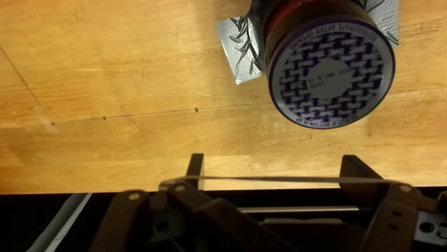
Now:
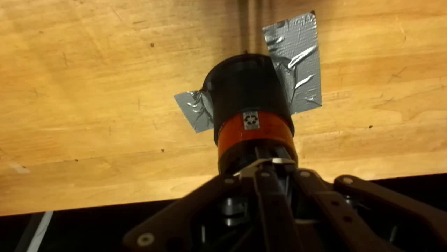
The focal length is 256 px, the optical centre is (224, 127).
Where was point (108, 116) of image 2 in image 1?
[143, 53]
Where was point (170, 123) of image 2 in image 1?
[209, 66]
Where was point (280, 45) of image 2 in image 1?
out of view
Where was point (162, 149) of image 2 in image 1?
[196, 109]
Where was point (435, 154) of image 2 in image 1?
out of view
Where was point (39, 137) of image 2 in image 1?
[72, 81]
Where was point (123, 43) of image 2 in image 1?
out of view
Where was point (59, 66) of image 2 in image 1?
out of view
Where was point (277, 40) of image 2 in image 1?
out of view
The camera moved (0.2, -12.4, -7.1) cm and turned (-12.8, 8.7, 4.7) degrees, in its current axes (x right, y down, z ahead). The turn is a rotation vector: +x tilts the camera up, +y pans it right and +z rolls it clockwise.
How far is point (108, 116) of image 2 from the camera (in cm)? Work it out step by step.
Same point in image 1: (143, 53)
Lens distortion: small
With the camera's turn undone = (143, 53) rotated by (12.8, -8.7, -4.7) degrees = (77, -12)
Shift in y = -12 - 116 = -128 px
Pixels from centre = -12 - 127 = -139 px
Depth = (focal length × move down - pixels from centre × move ahead) / shift = (256 × (-12.4) - (-139) × (-7.1)) / (-128) = (-3174.4 - 986.9) / (-128) = -4161.3 / (-128) = 32.5 cm
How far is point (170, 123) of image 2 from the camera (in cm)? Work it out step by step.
Same point in image 1: (209, 66)
Lens distortion: small
With the camera's turn undone = (209, 66) rotated by (12.8, -8.7, -4.7) degrees = (158, 2)
Shift in y = 2 - 123 = -121 px
Pixels from centre = 2 - 127 = -125 px
Depth = (focal length × move down - pixels from centre × move ahead) / shift = (256 × (-12.4) - (-125) × (-7.1)) / (-121) = (-3174.4 - 887.5) / (-121) = -4061.9 / (-121) = 33.6 cm
